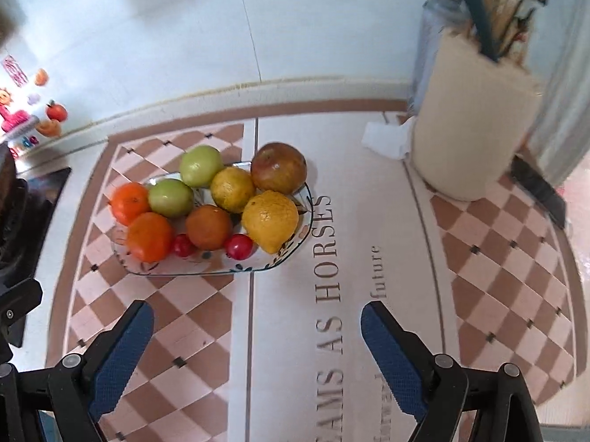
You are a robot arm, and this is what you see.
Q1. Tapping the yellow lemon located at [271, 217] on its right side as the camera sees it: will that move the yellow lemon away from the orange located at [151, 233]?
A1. no

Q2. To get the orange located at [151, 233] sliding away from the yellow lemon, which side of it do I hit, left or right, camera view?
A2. right

